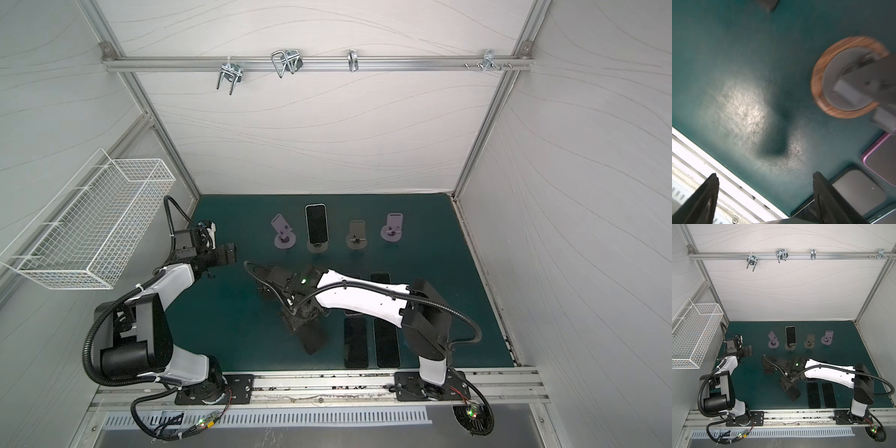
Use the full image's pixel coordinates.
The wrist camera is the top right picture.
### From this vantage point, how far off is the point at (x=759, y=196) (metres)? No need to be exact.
The point at (x=759, y=196) sits about 0.22 m away.

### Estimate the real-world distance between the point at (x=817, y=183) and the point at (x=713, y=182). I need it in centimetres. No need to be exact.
Looks like 7 cm.

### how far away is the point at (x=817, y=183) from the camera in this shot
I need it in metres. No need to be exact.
I'd say 0.09 m.

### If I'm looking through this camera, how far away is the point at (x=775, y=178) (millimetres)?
Roughly 214 mm from the viewpoint.

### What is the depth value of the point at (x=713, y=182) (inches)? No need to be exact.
Roughly 3 in from the viewpoint.

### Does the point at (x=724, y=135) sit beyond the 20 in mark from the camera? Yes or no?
no

